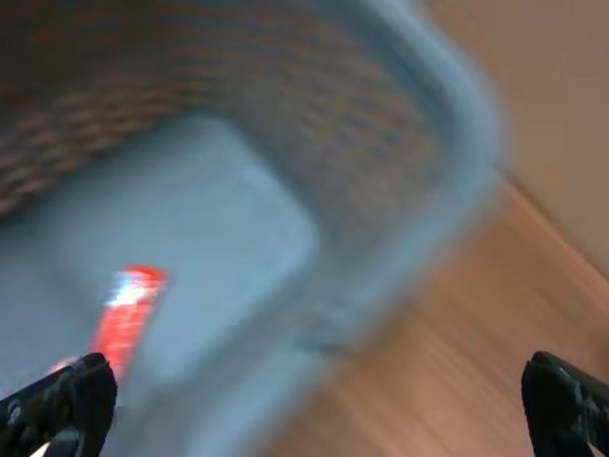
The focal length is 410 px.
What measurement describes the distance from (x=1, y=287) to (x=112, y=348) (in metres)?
0.115

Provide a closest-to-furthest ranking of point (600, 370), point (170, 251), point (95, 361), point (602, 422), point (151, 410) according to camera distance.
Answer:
point (602, 422)
point (95, 361)
point (151, 410)
point (170, 251)
point (600, 370)

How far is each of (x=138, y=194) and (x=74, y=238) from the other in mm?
74

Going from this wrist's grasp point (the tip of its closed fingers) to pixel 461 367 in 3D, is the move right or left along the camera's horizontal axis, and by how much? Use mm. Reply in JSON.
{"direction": "right", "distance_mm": 183}

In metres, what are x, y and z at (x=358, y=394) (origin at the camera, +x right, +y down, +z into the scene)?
(0.059, 0.181, 0.446)

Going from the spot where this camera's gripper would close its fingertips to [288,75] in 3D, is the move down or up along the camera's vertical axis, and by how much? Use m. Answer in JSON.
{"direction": "up", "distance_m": 0.158}

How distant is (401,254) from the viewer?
0.189 meters

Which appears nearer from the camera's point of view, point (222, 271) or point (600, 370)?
point (222, 271)

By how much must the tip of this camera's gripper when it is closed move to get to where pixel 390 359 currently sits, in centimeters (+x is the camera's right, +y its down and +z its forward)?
(9.5, 11.5, 36.9)

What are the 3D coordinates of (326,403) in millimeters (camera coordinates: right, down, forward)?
(24, 186, 437)

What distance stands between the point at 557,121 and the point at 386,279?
407 millimetres

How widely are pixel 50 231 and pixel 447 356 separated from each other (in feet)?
1.467

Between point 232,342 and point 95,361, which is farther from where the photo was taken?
point 232,342

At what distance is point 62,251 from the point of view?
1.331 feet

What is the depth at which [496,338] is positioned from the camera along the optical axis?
0.497 meters

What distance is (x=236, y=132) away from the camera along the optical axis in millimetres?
466

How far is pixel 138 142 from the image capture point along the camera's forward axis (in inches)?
17.48

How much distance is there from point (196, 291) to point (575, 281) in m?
0.494

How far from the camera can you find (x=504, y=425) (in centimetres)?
46.6

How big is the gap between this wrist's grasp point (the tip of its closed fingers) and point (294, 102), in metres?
0.294

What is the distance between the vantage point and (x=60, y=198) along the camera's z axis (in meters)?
0.417

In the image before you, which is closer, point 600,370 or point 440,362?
point 440,362

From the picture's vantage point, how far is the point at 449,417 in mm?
457

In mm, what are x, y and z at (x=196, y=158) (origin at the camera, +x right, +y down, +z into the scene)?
(-118, -77, 457)

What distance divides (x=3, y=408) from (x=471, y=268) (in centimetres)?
52.1

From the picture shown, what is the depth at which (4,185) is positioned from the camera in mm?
362

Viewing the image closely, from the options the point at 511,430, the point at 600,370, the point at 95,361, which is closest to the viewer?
the point at 95,361
